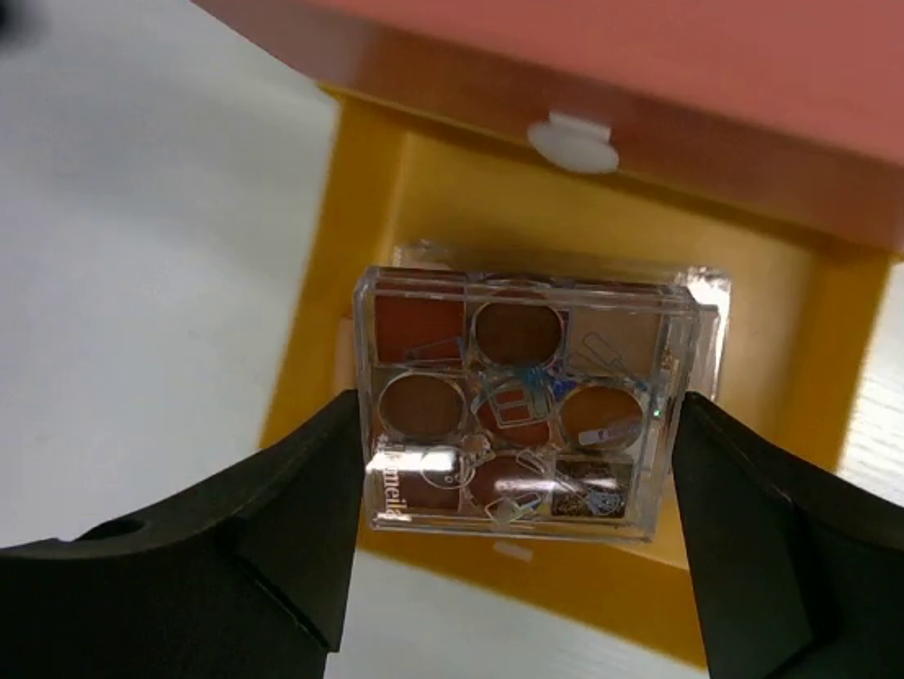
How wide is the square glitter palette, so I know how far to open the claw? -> 2.6 inches
